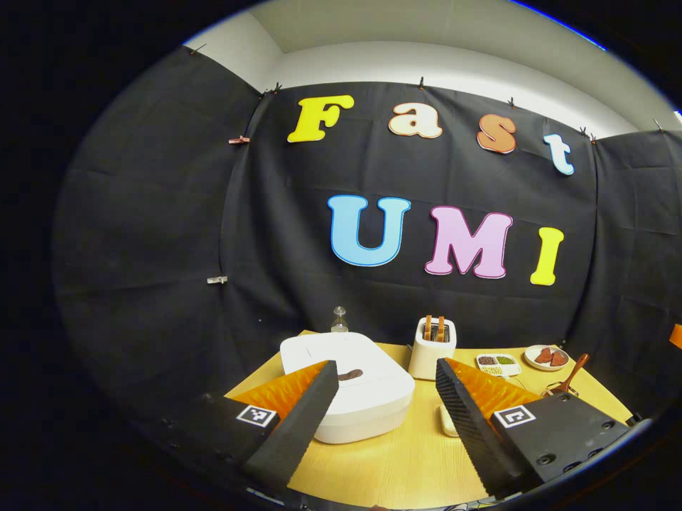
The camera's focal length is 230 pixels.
**Question:** From this vantage point, how far off is the spot at pixel 471,116? Reply in plain English.
**Answer:** The range from the camera to the spot at pixel 471,116 is 717 mm.

**Question:** From this vantage point, how far off is the white rice cooker at 361,398? Reply in plain English.
**Answer:** The range from the camera to the white rice cooker at 361,398 is 300 mm.

**Question:** From this vantage point, how far off is the spot at pixel 232,377? Reply in plain English.
**Answer:** The range from the camera to the spot at pixel 232,377 is 924 mm.

**Question:** From this vantage point, how far off is the spot at pixel 270,106? Reply in plain English.
**Answer:** The range from the camera to the spot at pixel 270,106 is 975 mm.

**Question:** From this vantage point, how far off is the spot at pixel 317,287? Reply in plain English.
**Answer:** The range from the camera to the spot at pixel 317,287 is 923 mm.

**Question:** From this vantage point, how far off is the spot at pixel 289,298? Reply in plain English.
**Answer:** The range from the camera to the spot at pixel 289,298 is 972 mm.

